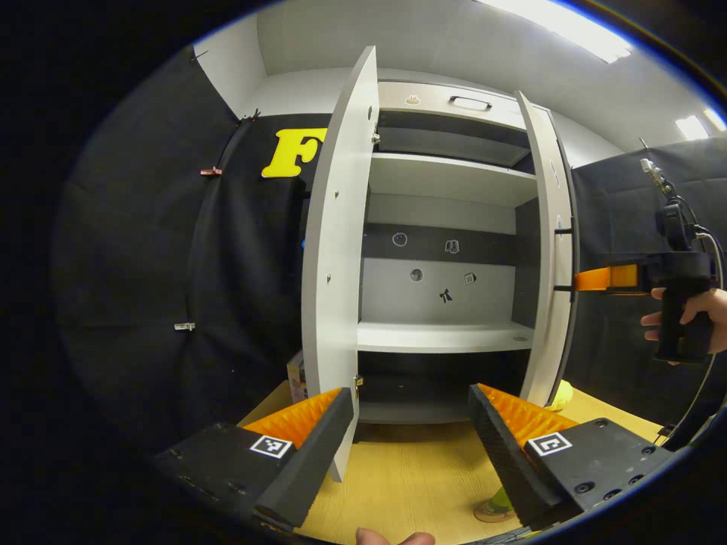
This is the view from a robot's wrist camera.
- the cabinet at [447, 336] range from camera: 51 cm.
- the spot at pixel [453, 145] depth beyond the small box at [294, 376]: 10 cm.
- point-to-point distance the cabinet at [447, 336]–the small box at [294, 376]: 38 cm.
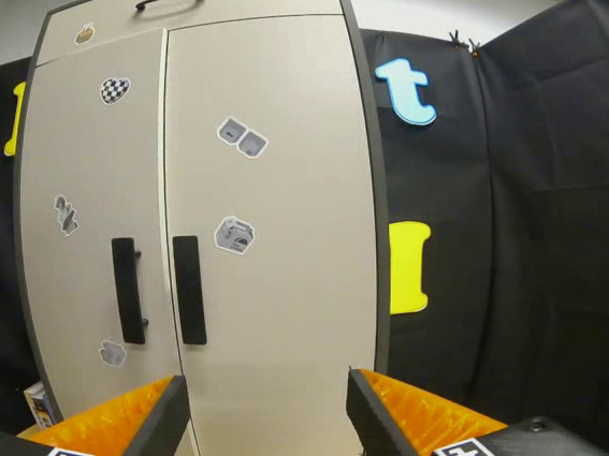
- the spot at pixel [472, 291] range from camera: 106 cm.
- the spot at pixel [376, 333] depth beyond the spot at pixel [146, 399]: 28 cm.
- point-to-point distance the spot at pixel [220, 244]–the spot at pixel [182, 61]: 28 cm.
